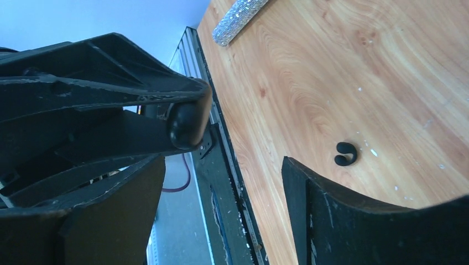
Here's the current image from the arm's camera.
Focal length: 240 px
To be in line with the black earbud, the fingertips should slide 0.128 metres right.
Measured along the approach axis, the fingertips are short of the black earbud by 0.067 metres.
